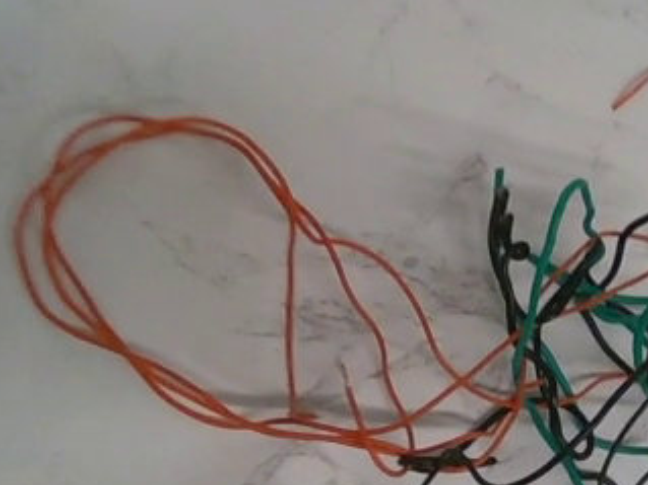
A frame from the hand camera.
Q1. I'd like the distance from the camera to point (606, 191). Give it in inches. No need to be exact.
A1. 12

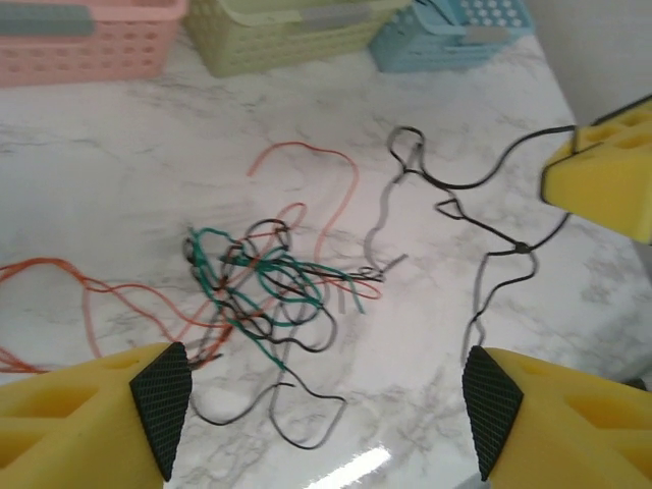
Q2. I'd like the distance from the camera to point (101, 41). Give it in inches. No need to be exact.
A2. 11

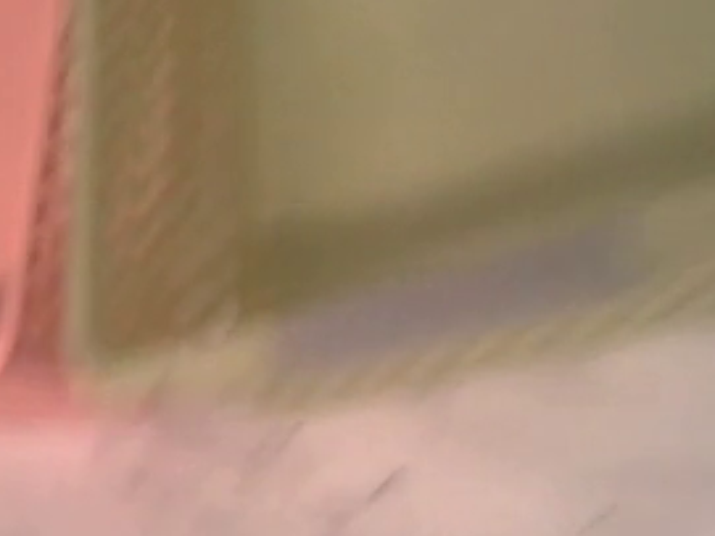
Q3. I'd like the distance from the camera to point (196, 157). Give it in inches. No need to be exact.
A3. 13

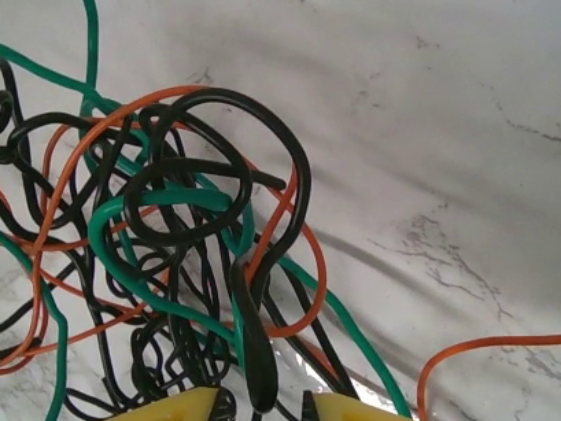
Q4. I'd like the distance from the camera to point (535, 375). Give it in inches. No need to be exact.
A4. 5

